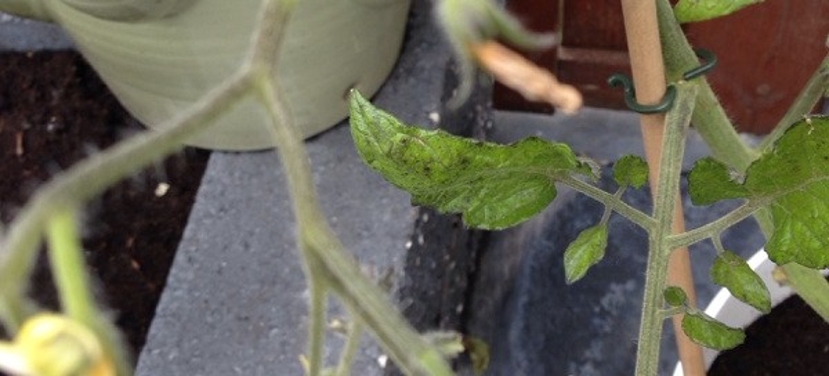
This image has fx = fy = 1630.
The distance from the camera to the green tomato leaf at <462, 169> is 44.8 cm.
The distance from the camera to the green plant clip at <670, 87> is 47.3 cm.
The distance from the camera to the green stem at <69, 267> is 31.6 cm.
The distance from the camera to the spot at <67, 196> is 31.9 cm.
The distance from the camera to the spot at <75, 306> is 31.6 cm.
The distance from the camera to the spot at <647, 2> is 44.6 cm.
